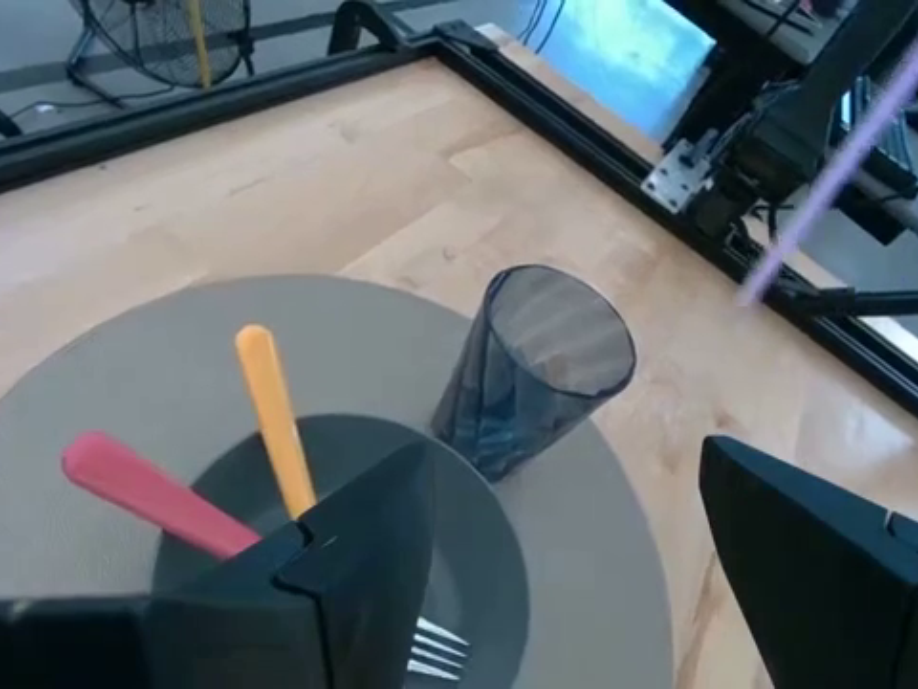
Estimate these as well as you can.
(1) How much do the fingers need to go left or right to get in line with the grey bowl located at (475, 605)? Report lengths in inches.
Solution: left: 1.1 in
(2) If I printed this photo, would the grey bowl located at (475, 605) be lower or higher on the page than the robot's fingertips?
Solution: lower
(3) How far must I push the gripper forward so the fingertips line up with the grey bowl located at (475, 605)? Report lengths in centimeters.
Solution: approx. 15.4 cm
